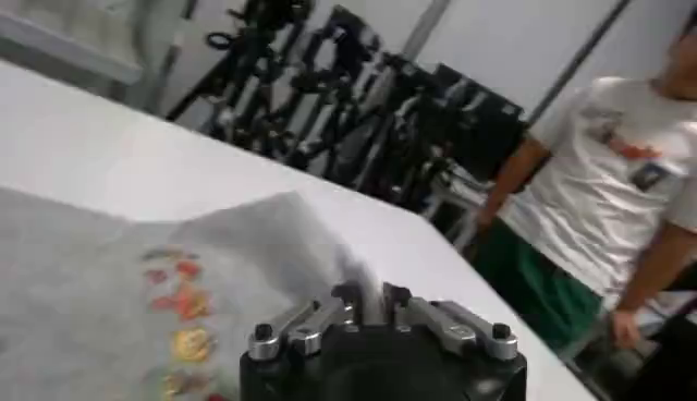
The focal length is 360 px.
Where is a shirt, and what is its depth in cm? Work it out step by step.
Location: (613, 185)
Edge pixels: (573, 276), (653, 90)
Span in the image = √((653 − 573)² + (276 − 90)²) = 202 px
Real span ≈ 53.2 cm
Depth = focal length × real span ÷ span in the image = 360 × 53.2 ÷ 202 = 94.8 cm
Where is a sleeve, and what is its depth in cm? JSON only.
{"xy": [550, 130], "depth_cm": 116.2}
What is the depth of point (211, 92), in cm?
104.2
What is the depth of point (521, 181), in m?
1.22
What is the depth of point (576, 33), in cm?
226.0
